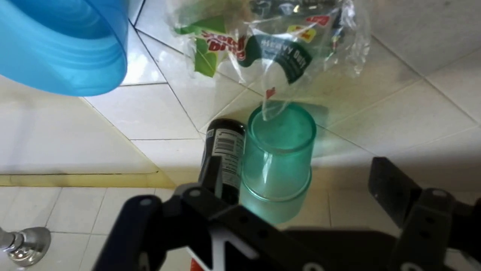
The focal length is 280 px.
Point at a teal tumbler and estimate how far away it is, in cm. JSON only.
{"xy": [279, 137], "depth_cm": 26.0}
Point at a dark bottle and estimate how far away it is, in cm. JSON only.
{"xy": [226, 130], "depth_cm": 30.1}
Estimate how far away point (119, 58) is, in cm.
21.6
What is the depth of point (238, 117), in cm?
30.8
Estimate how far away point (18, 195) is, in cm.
57.8
